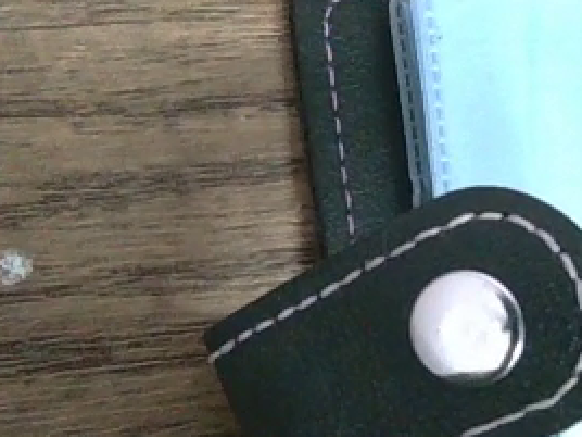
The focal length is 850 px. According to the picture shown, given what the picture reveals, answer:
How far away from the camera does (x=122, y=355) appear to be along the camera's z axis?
0.094 metres

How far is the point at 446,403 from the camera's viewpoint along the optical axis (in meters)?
0.073

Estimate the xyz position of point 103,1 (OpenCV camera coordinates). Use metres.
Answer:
(-0.021, -0.024, 0.096)

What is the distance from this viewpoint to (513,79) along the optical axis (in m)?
0.102

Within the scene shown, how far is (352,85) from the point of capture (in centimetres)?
10.2

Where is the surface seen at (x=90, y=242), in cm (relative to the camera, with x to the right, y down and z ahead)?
(-2.2, 0.3, 9.4)

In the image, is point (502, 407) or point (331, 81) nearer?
point (502, 407)

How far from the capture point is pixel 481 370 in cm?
7.2

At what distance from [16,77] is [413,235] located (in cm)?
4.8

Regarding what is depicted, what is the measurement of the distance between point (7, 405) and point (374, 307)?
0.138 ft

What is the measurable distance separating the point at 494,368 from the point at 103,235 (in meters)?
0.045

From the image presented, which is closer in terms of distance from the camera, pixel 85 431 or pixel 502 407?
pixel 502 407

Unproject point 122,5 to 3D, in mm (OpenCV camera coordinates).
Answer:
(-19, -24, 96)

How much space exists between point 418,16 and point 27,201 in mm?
49

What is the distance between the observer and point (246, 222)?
0.100 metres

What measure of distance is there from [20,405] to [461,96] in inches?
2.39

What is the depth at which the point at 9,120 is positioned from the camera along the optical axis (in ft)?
0.301

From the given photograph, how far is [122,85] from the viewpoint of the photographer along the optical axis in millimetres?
96

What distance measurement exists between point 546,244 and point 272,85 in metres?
0.043

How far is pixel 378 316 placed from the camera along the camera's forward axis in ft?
0.247
